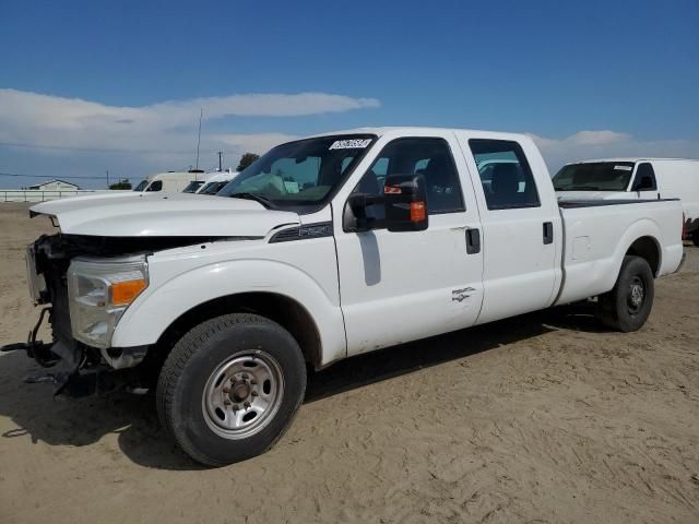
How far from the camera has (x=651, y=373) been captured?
4633mm

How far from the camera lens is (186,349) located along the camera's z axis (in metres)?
2.99

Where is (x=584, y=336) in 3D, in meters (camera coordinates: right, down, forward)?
(2.38, 0.76, 5.73)

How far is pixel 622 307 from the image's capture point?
564 cm

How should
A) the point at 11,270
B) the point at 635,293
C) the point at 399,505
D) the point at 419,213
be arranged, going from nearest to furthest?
1. the point at 399,505
2. the point at 419,213
3. the point at 635,293
4. the point at 11,270

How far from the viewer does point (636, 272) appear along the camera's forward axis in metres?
5.71

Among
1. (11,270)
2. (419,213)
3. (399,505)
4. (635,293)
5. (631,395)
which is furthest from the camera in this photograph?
(11,270)

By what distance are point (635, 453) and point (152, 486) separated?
2743 mm

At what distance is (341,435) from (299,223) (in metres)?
1.37

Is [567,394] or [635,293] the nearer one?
[567,394]

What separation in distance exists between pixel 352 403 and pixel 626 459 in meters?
1.78

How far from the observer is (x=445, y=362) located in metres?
4.94

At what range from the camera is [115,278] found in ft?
9.29

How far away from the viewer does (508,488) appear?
2971 mm

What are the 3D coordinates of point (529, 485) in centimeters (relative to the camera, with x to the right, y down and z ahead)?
(95, 118, 300)

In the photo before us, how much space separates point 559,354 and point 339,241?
2765 millimetres

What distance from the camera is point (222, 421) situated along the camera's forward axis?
3.18 meters

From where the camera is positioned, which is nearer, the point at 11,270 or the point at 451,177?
the point at 451,177

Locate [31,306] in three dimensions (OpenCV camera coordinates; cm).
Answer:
(-398, 55, 709)

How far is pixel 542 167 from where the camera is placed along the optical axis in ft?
16.1

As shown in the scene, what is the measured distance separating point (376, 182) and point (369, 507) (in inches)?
79.0

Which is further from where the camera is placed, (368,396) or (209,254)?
(368,396)

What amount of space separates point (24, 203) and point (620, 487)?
49080mm
